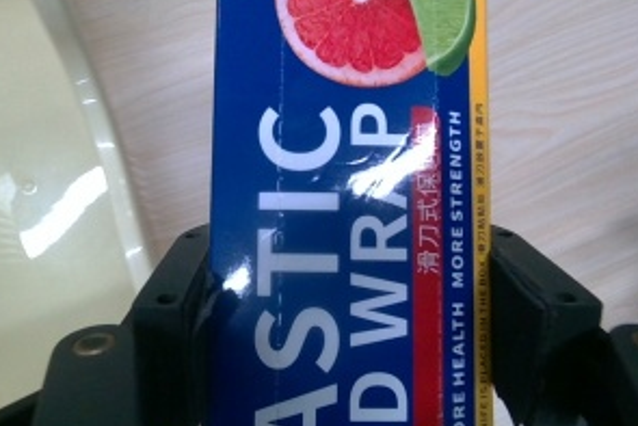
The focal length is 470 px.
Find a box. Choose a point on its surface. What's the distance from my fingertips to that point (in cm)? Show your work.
Where the fingertips would meet: at (336, 258), depth ≈ 11.4 cm
Box: at (351, 210), depth ≈ 8.5 cm
Forward = object depth - fingertip depth = 8.5 - 11.4 = -2.9 cm
Right of the fingertips ≈ 0.0 cm
Down from the fingertips ≈ -1.0 cm
Total distance = sqrt(forward^2 + right^2 + down^2) = sqrt((-2.9)^2 + 0.0^2 + (-1.0)^2) = 3.1 cm
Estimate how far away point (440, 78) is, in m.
0.09
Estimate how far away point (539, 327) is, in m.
0.07
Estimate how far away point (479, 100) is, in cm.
8.9
